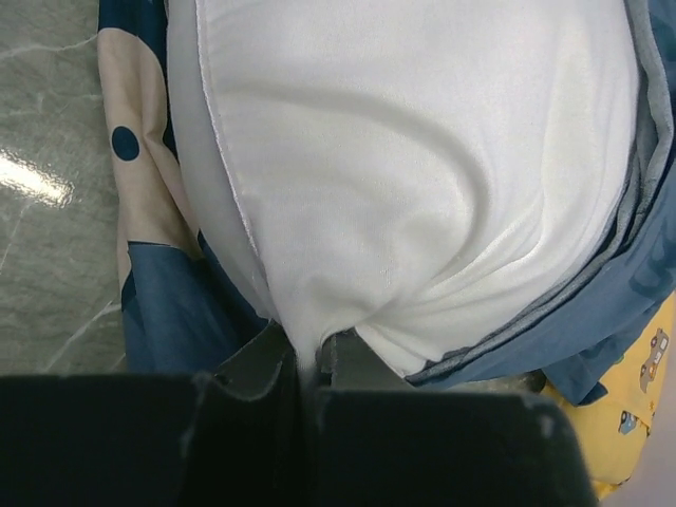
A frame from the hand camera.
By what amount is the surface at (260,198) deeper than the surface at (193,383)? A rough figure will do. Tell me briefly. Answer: Something like 79 mm.
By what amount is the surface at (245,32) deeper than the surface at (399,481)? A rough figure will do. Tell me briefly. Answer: Something like 85 mm.
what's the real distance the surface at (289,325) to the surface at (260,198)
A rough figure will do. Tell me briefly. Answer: Just about 36 mm.
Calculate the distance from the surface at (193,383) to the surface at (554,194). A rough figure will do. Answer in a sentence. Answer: That's roughly 151 mm.
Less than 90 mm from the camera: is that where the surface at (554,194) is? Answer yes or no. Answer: no
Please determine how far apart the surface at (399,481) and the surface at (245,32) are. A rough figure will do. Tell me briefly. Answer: approx 119 mm
